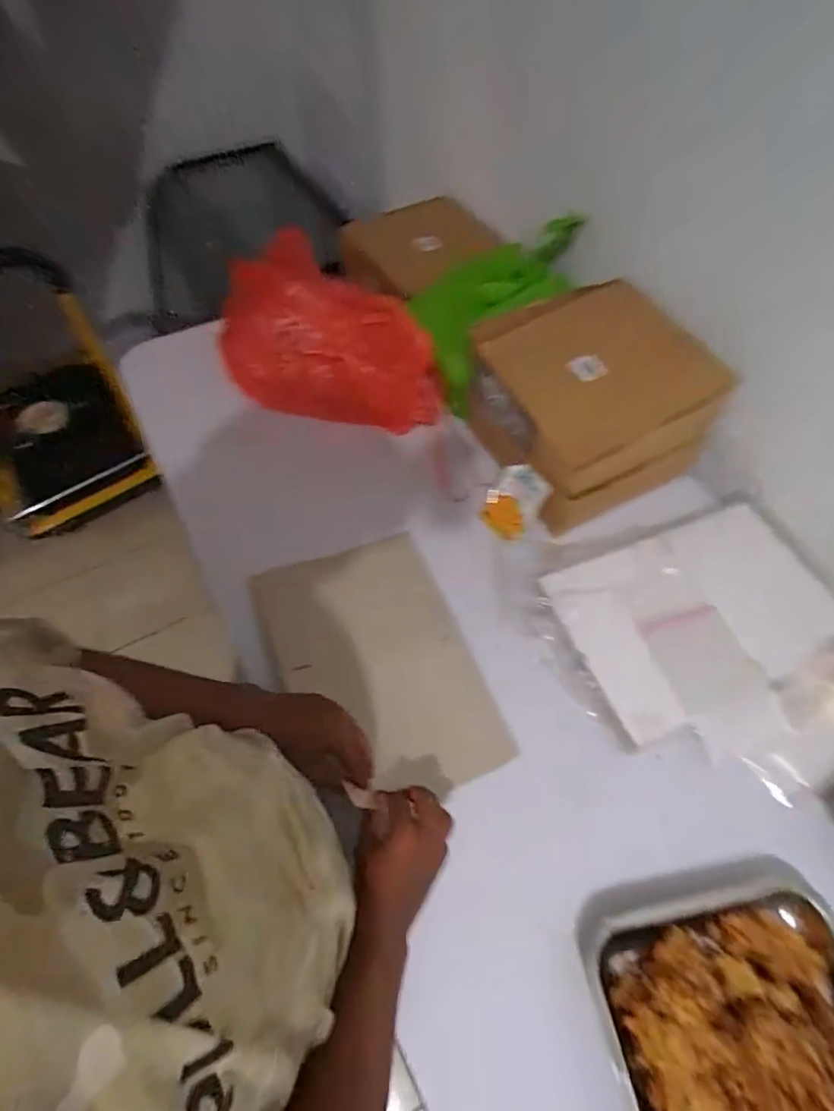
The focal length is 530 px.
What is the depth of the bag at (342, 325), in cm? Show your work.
Opposite edges: (229, 271), (440, 417)
Actual size ≈ 42.4 cm
Size in the image = √((440 - 229)² + (417 - 271)²) = 257 px
Depth = focal length × actual size / size in the image = 530 × 42.4 / 257 = 87.4 cm
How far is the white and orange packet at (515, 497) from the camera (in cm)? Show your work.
Opposite edges: (536, 471), (492, 532)
Actual size ≈ 11.4 cm
Size in the image = √((536 - 492)² + (532 - 471)²) = 75 px
Depth = focal length × actual size / size in the image = 530 × 11.4 / 75 = 80.6 cm
